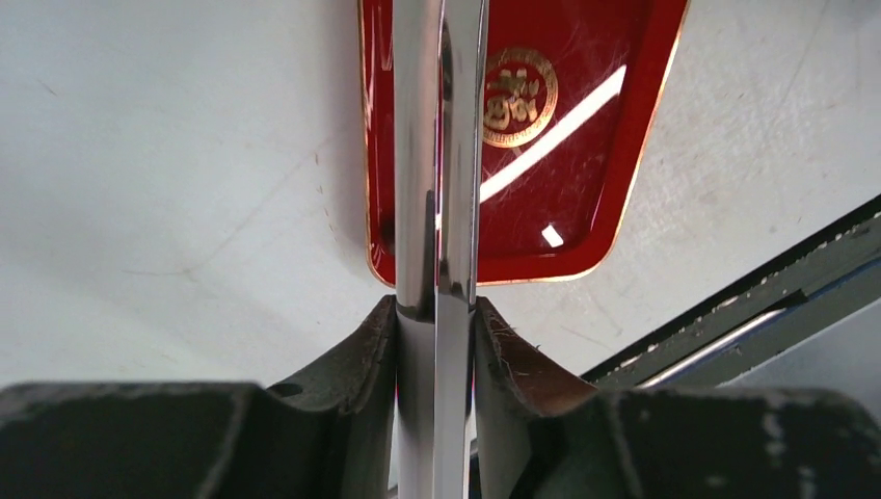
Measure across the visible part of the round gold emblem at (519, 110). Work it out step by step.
Physical span ≈ 5.4 cm
Edges: (518, 144), (522, 49)
Apparent span = √((522 - 518)² + (144 - 49)²) = 95 px
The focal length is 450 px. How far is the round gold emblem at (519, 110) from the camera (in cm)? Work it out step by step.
Depth = focal length × physical span / apparent span = 450 × 5.4 / 95 = 25.6 cm
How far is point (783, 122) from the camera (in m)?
0.304
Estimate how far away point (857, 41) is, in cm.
28.0
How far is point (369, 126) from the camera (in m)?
0.250
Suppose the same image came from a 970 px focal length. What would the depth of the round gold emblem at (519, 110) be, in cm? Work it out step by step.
Depth = focal length × physical span / apparent span = 970 × 5.4 / 95 = 55.1 cm
